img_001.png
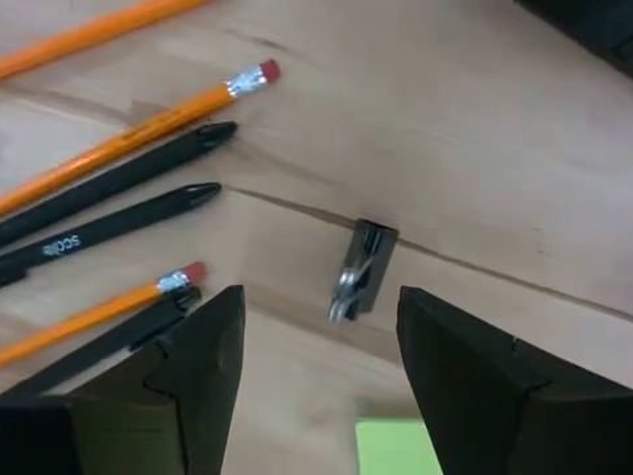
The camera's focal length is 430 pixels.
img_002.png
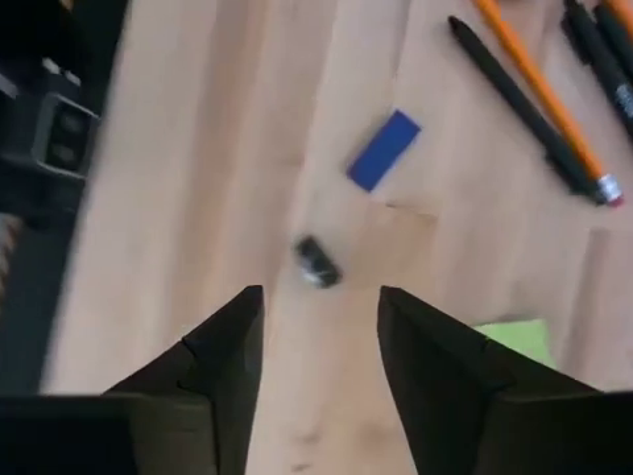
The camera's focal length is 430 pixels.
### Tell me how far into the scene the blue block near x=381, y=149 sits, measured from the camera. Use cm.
I'd estimate 26.5 cm.

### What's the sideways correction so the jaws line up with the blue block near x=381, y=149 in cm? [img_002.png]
Approximately 4.7 cm to the right.

